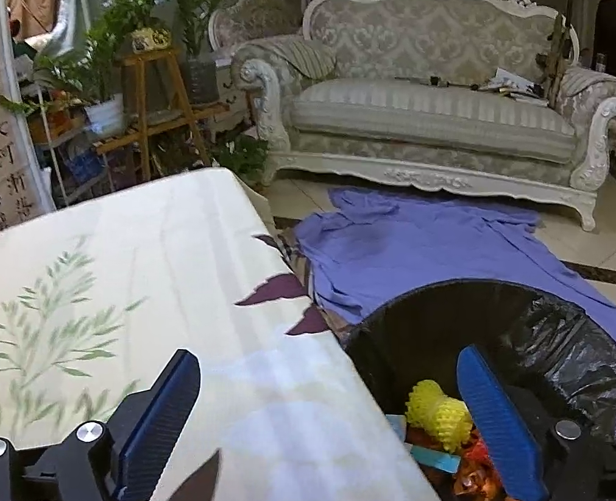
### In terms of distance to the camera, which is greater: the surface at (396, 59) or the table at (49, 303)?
The surface at (396, 59).

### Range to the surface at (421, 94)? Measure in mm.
About 1445 millimetres from the camera.

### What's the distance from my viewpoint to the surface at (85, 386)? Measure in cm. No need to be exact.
Its depth is about 19 centimetres.

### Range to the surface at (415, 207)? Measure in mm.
I'd estimate 1573 millimetres.

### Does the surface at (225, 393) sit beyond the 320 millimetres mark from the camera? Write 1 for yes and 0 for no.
0

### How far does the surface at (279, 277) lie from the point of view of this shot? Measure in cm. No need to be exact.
The surface at (279, 277) sits about 26 centimetres away.

